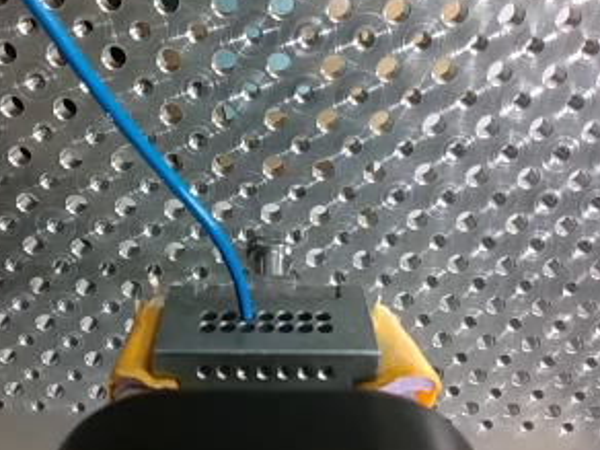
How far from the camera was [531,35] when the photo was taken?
22.8cm

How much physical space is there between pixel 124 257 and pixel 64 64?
8.3 centimetres

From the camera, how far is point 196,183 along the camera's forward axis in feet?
0.82

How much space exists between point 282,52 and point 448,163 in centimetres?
7.9

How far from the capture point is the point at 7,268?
0.26m

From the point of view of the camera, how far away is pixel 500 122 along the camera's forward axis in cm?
24.2

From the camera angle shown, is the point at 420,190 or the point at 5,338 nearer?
the point at 420,190

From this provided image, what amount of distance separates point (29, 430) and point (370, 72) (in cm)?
24.1

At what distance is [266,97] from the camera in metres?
0.23

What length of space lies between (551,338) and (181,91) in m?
0.20

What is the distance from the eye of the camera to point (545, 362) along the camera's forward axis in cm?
29.9

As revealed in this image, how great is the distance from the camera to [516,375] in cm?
30.3

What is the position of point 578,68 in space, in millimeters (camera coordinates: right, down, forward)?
(101, -57, 235)

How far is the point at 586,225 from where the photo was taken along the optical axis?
0.26 m

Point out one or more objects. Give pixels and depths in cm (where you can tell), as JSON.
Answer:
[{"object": "perforated table", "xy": [500, 177], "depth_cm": 25.3}, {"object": "grey connector", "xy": [266, 335]}]

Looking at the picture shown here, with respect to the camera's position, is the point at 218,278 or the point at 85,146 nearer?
the point at 85,146

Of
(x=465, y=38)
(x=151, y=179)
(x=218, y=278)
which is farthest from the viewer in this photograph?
(x=218, y=278)

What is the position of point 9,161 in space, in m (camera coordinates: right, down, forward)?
(-0.116, -0.025, 0.240)
